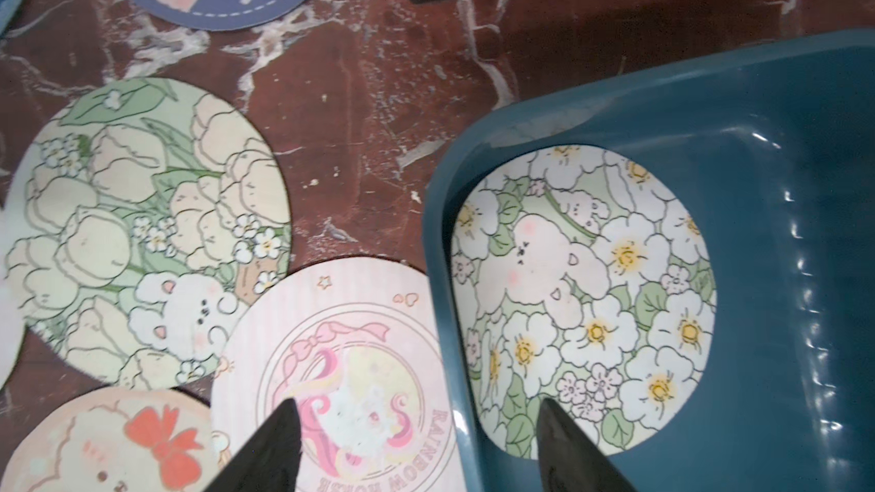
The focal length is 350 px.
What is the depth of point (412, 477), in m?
0.22
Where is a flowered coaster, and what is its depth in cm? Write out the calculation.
Position in the image: (584, 286)
Endpoints: (558, 147), (614, 452)
Size in pixels = sqrt((614 - 558)^2 + (452 - 147)^2) = 310 px
Actual size ≈ 17.6 cm
Depth = focal length * actual size / size in pixels = 350 * 17.6 / 310 = 19.9 cm
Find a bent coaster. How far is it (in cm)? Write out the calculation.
Position in the image: (148, 220)
Endpoints: (54, 349), (232, 107)
Size in pixels = sqrt((232 - 54)^2 + (349 - 107)^2) = 300 px
Actual size ≈ 18.3 cm
Depth = focal length * actual size / size in pixels = 350 * 18.3 / 300 = 21.4 cm
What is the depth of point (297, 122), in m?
0.22
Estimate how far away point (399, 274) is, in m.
0.22
